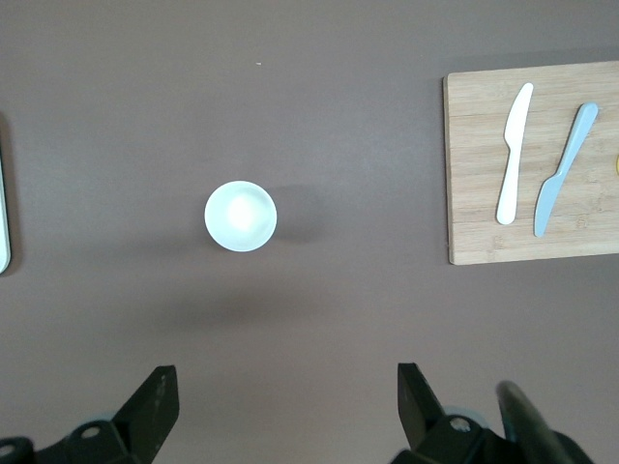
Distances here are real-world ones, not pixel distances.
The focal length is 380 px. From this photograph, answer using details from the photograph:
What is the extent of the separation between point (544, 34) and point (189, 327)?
58.5 centimetres

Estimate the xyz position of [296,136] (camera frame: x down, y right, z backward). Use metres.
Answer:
(-0.122, -0.019, -0.470)

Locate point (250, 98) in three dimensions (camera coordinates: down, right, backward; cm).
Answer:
(-16.8, -7.7, -46.4)

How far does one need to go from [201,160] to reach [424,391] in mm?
416

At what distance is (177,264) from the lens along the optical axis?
19.11 inches

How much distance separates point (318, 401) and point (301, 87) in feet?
1.358

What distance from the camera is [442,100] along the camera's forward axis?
0.467m

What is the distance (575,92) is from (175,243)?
1.746ft

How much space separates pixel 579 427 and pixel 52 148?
79.9cm

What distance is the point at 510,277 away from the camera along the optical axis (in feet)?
1.620

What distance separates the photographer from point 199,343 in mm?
497

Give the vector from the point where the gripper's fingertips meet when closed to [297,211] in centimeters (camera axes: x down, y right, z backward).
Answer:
(-8.8, -0.8, -31.6)

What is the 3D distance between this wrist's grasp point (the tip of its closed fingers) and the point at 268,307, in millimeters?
335

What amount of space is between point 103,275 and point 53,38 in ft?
0.980

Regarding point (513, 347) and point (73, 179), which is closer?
point (73, 179)

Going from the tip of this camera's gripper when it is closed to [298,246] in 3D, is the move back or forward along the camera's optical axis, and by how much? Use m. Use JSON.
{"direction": "forward", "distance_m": 0.321}

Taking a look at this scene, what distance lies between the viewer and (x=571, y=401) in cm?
51.5

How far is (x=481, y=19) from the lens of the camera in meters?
0.457

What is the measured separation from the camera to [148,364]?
49.9 cm

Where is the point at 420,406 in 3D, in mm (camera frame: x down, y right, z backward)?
(54, 34, -116)

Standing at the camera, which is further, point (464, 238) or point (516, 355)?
point (516, 355)

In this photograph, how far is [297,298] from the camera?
1.616 ft

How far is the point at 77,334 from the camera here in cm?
49.3

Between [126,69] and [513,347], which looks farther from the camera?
[513,347]

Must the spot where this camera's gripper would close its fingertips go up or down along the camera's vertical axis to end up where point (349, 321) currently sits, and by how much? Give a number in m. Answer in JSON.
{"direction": "down", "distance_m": 0.057}
